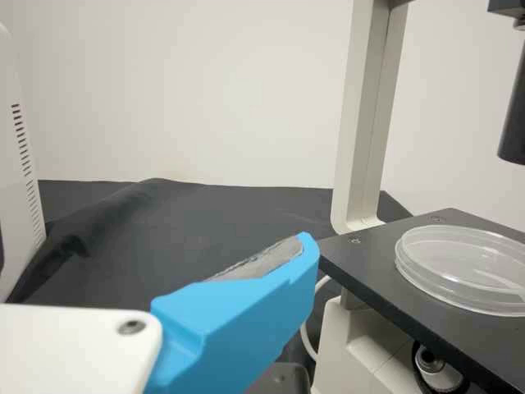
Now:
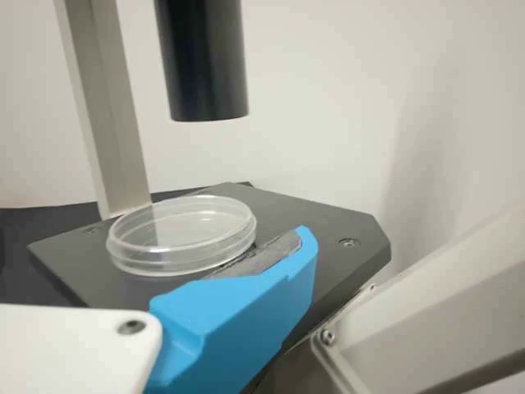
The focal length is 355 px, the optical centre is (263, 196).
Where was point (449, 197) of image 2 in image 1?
out of view
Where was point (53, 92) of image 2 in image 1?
[227, 86]
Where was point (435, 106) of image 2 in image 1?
out of view
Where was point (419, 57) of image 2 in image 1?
out of view
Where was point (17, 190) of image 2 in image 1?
[180, 167]
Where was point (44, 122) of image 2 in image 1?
[214, 112]
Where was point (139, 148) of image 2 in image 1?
[383, 167]
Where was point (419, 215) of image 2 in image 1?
out of view
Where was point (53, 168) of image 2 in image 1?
[212, 154]
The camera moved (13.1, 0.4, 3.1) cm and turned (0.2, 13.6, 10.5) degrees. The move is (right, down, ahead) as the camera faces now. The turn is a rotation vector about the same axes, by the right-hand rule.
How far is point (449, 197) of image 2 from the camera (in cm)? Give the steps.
In image 1: out of view, so can't triangulate
Depth ≈ 43.4 cm
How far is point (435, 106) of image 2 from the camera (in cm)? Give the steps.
In image 1: out of view, so can't triangulate
Depth ≈ 43.1 cm
